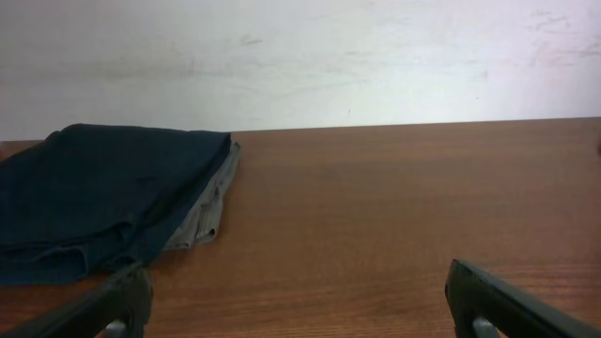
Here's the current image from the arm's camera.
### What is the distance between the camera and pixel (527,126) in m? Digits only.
0.615

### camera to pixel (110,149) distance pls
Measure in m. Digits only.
0.439

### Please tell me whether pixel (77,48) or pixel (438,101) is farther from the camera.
pixel (438,101)

